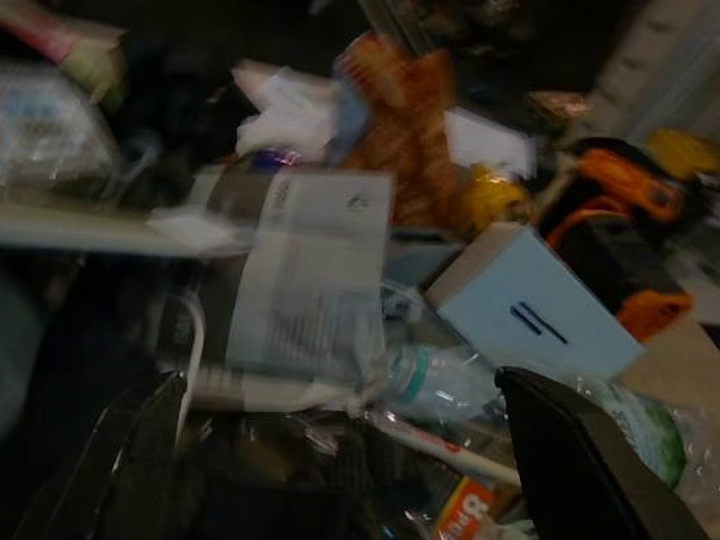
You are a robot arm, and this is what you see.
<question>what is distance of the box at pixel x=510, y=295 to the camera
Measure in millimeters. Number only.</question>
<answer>285</answer>
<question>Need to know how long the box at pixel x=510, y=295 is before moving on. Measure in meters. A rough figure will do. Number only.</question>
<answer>0.09</answer>
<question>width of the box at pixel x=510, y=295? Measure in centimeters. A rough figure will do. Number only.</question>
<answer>6</answer>
